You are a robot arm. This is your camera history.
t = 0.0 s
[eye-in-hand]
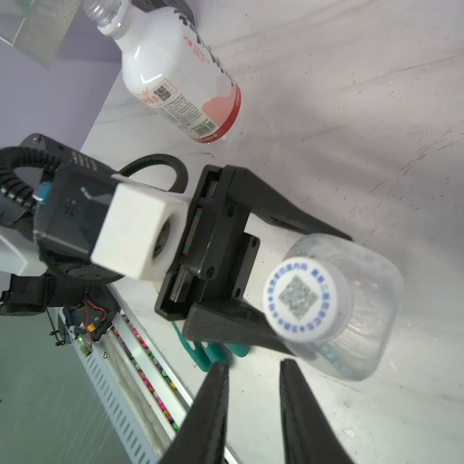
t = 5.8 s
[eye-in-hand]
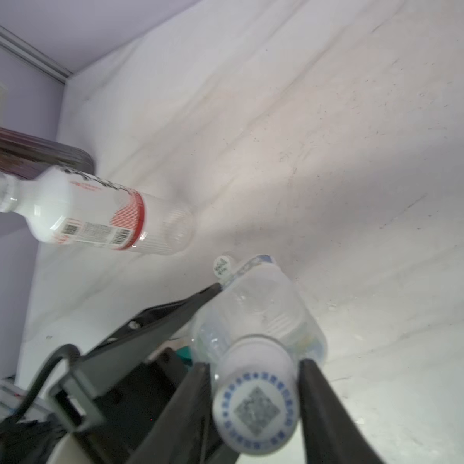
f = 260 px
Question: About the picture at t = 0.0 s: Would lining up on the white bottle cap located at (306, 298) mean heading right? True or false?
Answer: true

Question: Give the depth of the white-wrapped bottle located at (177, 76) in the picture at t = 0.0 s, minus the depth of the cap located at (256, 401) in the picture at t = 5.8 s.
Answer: 12.6 centimeters

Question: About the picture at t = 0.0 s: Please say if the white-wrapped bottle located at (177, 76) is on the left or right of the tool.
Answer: left

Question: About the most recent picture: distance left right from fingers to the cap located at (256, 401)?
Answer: right by 0.1 centimeters

